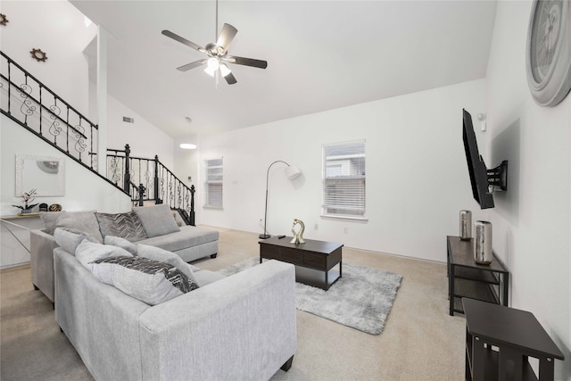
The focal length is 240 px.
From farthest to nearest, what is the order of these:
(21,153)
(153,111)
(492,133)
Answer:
1. (153,111)
2. (21,153)
3. (492,133)

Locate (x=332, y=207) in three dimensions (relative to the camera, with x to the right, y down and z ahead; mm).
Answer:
(966, 350, 4879)

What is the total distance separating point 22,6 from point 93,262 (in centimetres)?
627

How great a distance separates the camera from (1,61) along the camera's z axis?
14.0 feet

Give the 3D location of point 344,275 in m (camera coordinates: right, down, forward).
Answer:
(0.81, 1.16, 3.24)

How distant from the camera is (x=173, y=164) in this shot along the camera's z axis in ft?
26.1

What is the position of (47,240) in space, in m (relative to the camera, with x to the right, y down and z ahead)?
(-2.43, 0.51, 2.42)

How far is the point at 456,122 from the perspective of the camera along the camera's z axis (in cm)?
364

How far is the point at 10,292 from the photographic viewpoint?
2766 millimetres

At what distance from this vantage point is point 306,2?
293 centimetres

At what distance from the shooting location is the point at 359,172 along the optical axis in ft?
15.0

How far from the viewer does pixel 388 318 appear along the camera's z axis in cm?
224

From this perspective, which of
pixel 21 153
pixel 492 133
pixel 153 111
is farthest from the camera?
pixel 153 111

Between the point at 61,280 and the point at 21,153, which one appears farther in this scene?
the point at 21,153

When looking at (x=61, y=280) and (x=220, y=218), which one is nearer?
(x=61, y=280)

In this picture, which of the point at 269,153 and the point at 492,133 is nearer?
the point at 492,133

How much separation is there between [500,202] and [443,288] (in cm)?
123

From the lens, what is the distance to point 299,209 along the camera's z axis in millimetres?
5289

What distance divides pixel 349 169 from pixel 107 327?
425 cm

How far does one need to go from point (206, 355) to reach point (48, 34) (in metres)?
7.03

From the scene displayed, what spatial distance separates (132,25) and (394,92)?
15.5 ft

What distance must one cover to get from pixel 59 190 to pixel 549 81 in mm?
5704

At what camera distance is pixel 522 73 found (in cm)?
175
